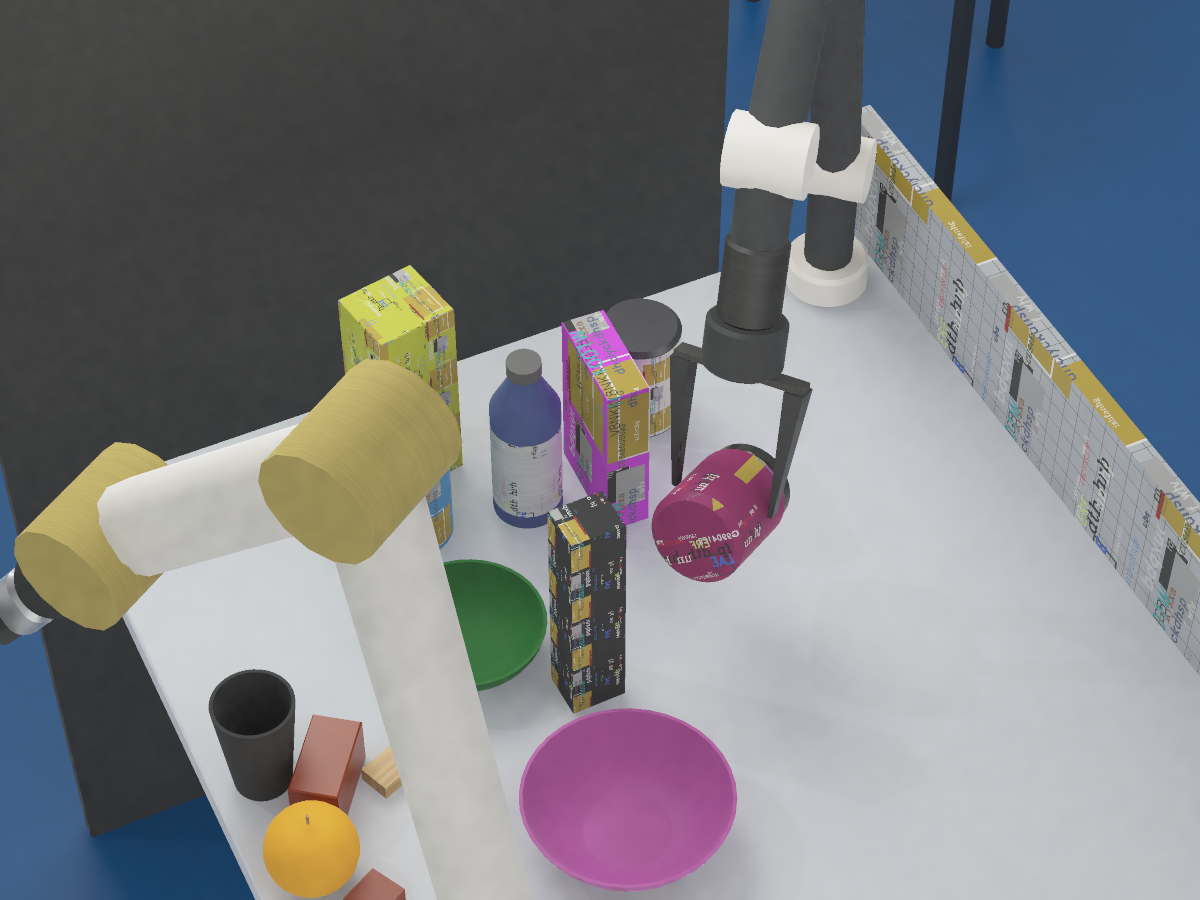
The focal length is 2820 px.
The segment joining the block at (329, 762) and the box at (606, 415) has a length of 0.4 metres.
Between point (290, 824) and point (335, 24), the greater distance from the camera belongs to point (335, 24).
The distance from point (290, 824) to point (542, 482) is 0.4 metres.
